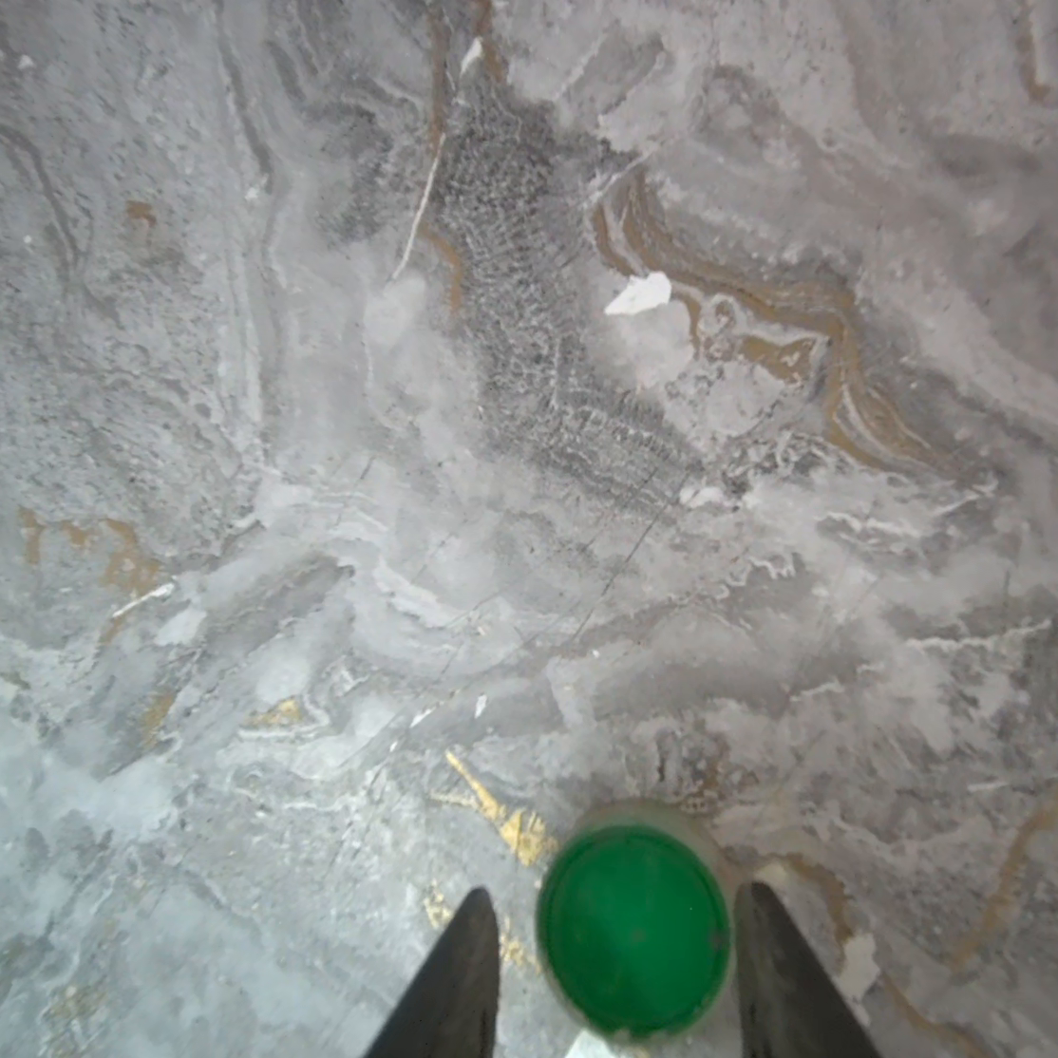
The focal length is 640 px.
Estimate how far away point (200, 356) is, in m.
0.137
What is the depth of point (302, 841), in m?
0.124
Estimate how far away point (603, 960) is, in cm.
8.8
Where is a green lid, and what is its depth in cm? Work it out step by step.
Location: (633, 932)
Edges: (561, 992), (707, 866)
Size in pixels = √((707 − 561)² + (992 − 866)²) = 193 px
Real size ≈ 2.6 cm
Depth = focal length × real size ÷ size in pixels = 640 × 2.6 ÷ 193 = 8.6 cm
